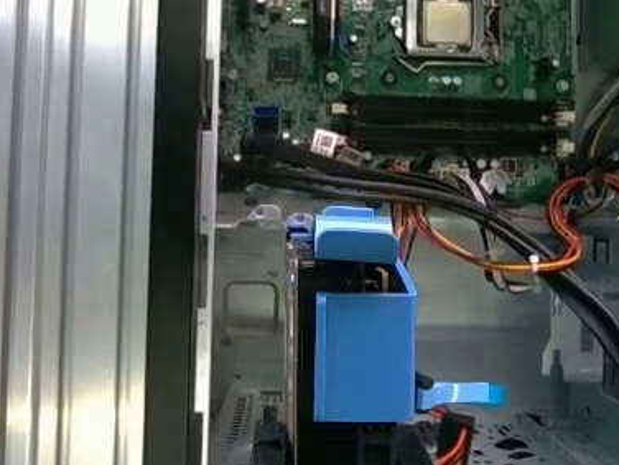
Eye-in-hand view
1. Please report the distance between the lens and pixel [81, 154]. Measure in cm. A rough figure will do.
44 cm
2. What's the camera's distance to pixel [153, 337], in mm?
274 mm
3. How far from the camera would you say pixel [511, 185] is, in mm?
435 mm
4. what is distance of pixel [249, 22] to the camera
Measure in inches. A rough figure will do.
17 in
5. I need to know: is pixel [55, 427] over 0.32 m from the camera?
yes
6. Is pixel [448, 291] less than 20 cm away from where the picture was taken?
no
